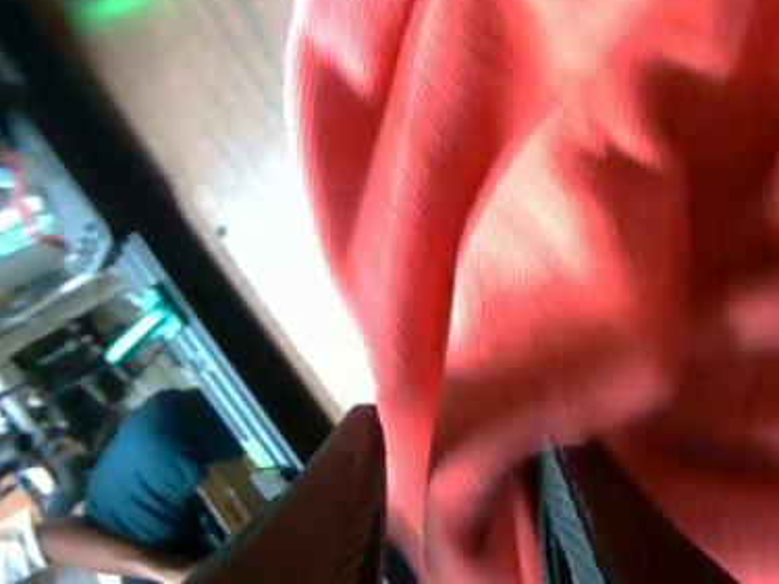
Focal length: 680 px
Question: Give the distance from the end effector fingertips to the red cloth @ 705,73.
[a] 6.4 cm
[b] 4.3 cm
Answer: a

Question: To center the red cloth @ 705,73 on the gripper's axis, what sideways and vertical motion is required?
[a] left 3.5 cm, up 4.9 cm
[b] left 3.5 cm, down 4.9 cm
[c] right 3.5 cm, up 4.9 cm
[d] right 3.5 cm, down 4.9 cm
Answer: c

